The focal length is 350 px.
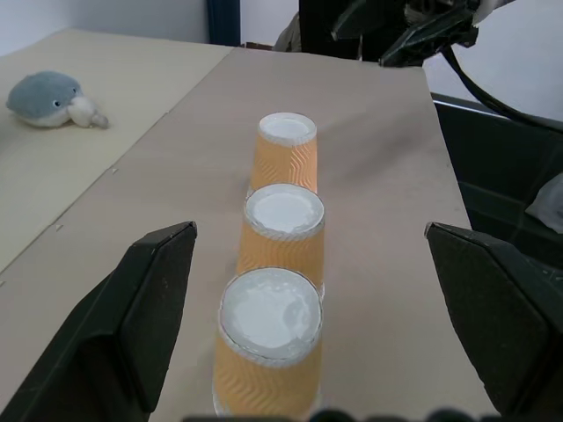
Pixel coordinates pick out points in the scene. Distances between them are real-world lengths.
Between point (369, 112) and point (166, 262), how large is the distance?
1.662ft

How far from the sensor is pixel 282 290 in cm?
16.6

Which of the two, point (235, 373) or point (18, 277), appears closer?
point (235, 373)

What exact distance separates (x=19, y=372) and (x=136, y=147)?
28.2cm

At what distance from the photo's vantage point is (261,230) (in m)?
0.207

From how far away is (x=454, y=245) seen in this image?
8.8 centimetres

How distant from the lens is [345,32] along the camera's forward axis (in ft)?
0.970

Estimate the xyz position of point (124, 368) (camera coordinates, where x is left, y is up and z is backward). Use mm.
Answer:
(29, -28, -61)

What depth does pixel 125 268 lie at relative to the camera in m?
0.070

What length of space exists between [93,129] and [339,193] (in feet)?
1.115

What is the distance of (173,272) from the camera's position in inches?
3.25

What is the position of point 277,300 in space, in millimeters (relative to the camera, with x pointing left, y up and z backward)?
(3, -41, -162)

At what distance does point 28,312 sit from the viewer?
0.824 ft

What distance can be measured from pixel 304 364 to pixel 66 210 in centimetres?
30.4

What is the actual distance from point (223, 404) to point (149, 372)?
4.68 inches

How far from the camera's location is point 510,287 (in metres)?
0.067

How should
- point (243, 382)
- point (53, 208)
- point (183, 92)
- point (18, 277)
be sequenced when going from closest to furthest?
1. point (243, 382)
2. point (18, 277)
3. point (53, 208)
4. point (183, 92)

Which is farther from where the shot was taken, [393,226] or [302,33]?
[302,33]

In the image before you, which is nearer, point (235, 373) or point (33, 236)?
point (235, 373)

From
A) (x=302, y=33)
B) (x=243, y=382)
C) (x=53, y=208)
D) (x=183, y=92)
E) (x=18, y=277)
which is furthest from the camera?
(x=302, y=33)

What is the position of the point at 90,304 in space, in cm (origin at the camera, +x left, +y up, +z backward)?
(3.6, -1.7, -6.3)

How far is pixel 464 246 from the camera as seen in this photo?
0.083 meters

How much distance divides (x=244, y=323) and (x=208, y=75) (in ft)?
1.907
